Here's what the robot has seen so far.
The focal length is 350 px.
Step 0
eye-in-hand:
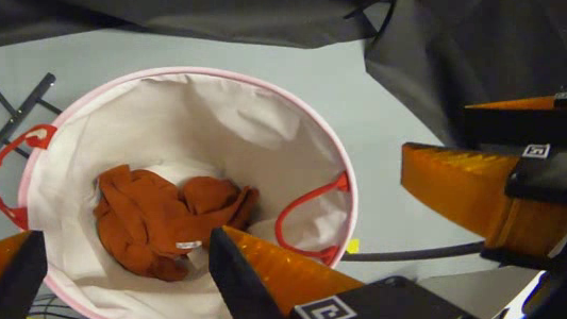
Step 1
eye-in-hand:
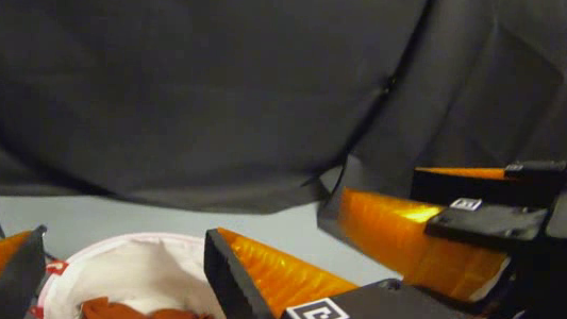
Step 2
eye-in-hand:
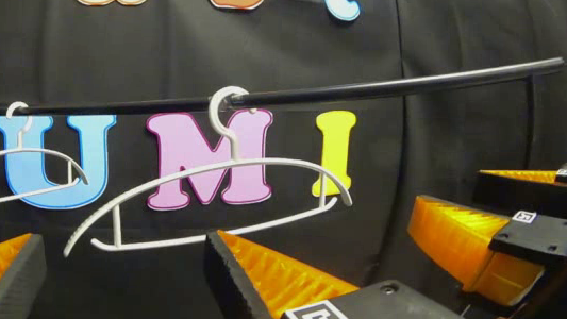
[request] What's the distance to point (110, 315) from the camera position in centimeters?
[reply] 86.1 centimeters
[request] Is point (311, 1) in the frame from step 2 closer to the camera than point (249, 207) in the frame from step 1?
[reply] Yes
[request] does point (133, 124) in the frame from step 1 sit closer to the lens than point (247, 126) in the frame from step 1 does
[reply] Yes
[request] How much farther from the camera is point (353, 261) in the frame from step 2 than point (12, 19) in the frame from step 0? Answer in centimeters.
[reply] 72.0 centimeters
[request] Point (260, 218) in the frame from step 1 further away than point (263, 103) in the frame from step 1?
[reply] Yes
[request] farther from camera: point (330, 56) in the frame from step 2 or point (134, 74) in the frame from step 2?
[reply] Point (330, 56) in the frame from step 2
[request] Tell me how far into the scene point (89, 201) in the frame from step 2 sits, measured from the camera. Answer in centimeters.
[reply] 78.3 centimeters
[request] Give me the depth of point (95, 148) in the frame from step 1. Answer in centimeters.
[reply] 80.8 centimeters
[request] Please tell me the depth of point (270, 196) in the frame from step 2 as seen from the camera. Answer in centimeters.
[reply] 101.4 centimeters
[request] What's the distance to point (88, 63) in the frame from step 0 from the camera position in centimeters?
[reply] 77.3 centimeters
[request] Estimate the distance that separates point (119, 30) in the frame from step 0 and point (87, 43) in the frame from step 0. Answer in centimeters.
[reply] 10.4 centimeters
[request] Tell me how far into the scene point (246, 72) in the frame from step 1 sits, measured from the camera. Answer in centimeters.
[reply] 80.6 centimeters
